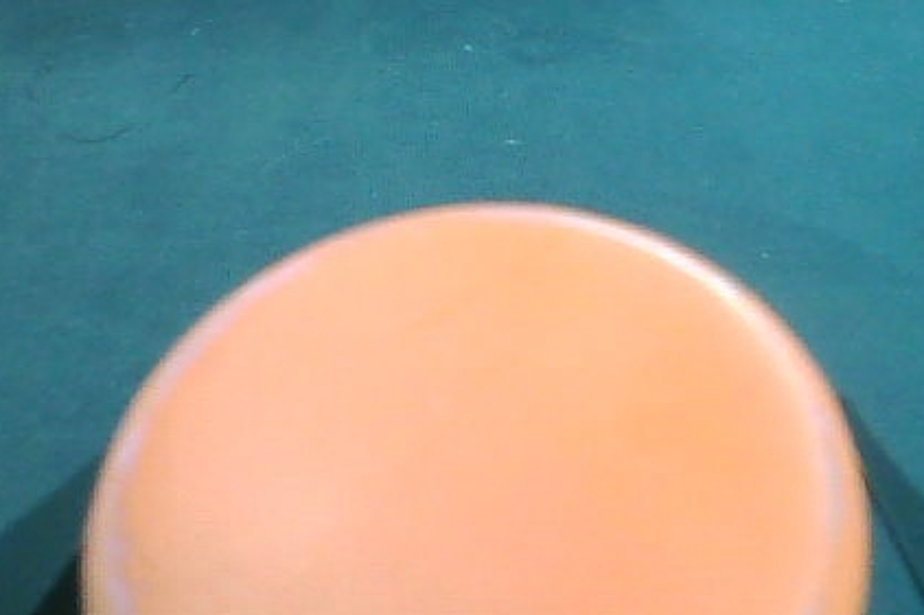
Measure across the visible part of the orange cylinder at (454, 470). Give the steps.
True size: about 6.3 cm
Endpoints: (104, 470), (859, 470)
Size in the image = 859 - 104 = 755 px
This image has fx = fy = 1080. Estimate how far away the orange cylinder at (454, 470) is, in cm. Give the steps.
Distance = focal length * true size / size in the image = 1080 * 6.3 / 755 = 9.0 cm
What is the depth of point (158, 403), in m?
0.10
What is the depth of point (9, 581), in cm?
9.2
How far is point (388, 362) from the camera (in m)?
0.10
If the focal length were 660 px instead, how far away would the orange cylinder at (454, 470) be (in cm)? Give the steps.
Distance = focal length * true size / size in the image = 660 * 6.3 / 755 = 5.5 cm
